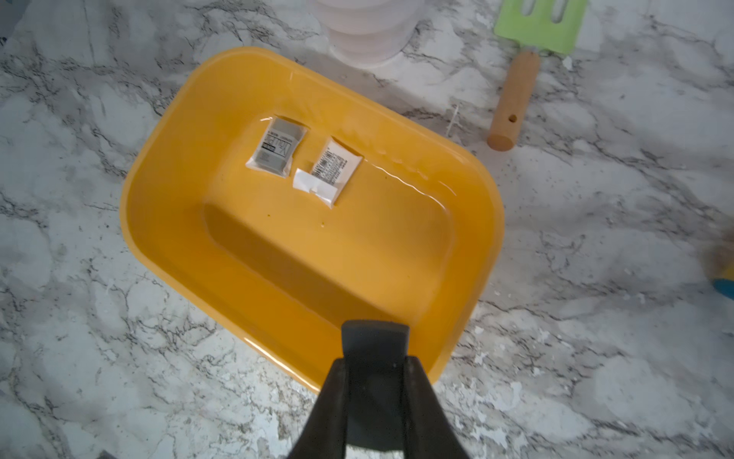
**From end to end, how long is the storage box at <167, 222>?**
About 9.6 inches.

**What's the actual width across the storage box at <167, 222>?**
About 6.5 inches.

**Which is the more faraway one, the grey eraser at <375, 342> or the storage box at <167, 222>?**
The storage box.

